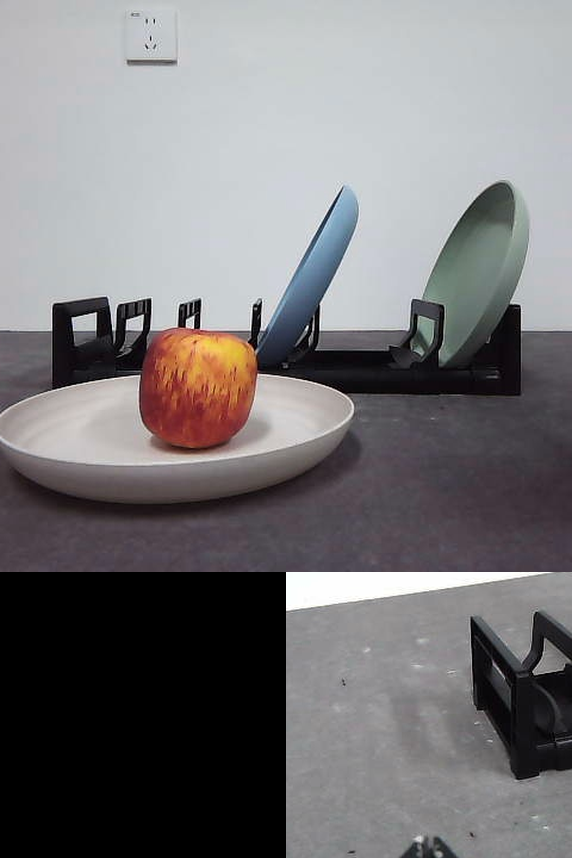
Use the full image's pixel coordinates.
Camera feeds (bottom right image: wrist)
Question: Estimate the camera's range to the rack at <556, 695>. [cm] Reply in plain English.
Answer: The estimated depth of the rack at <556, 695> from the camera is 41.6 cm.

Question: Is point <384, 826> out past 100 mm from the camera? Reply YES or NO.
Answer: YES.

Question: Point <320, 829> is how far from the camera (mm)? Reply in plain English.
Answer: The distance between the lens and point <320, 829> is 322 mm.

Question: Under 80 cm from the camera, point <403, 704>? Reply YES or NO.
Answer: YES.

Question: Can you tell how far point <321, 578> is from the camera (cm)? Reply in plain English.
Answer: Measured from the camera, point <321, 578> is 74.3 cm away.

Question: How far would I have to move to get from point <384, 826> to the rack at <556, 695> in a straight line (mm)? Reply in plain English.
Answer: The distance from point <384, 826> to the rack at <556, 695> is 184 mm.

